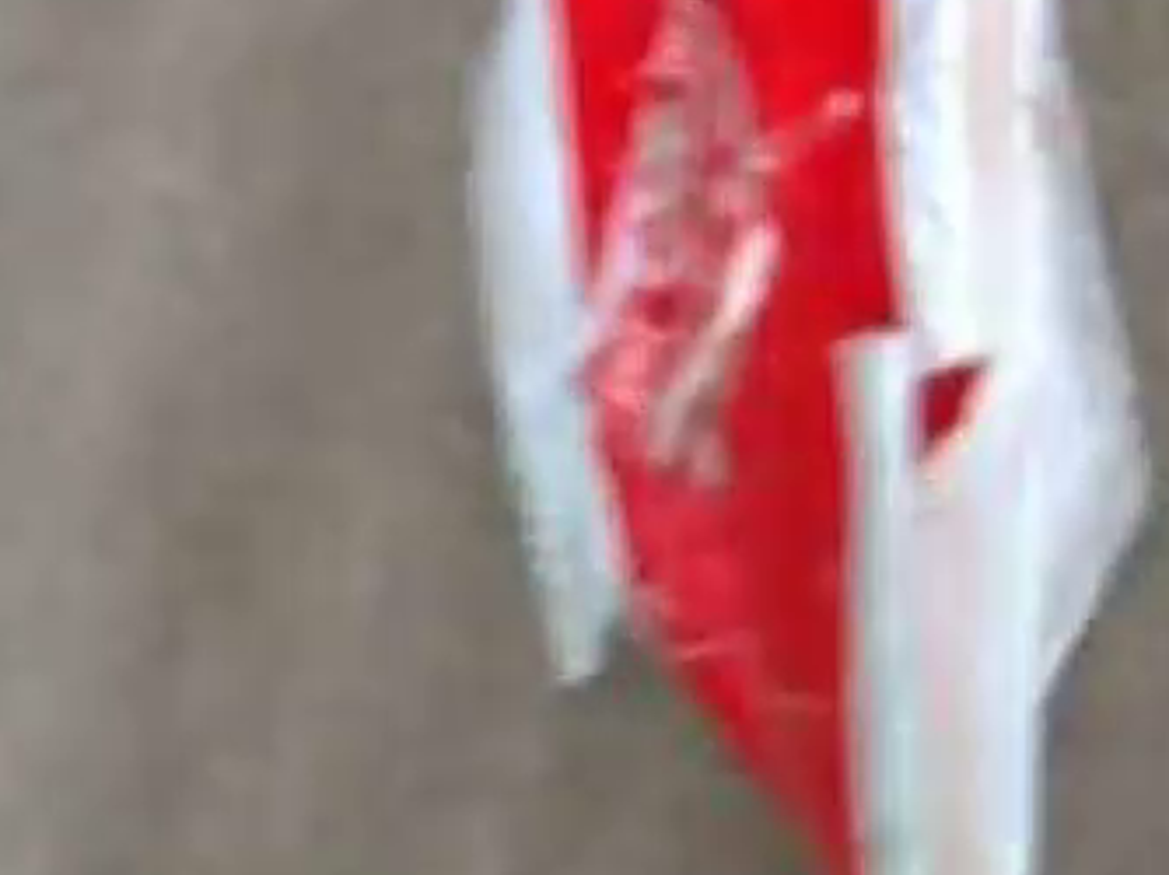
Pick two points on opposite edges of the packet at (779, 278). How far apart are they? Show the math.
Actual size ~ 8.4 cm
Edge pixels: (486, 325), (1101, 227)
Size in the image = sqrt((1101 - 486)**2 + (325 - 227)**2) = 623 px
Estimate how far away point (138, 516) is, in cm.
26.7
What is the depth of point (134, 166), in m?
0.268
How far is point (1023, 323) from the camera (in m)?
0.177
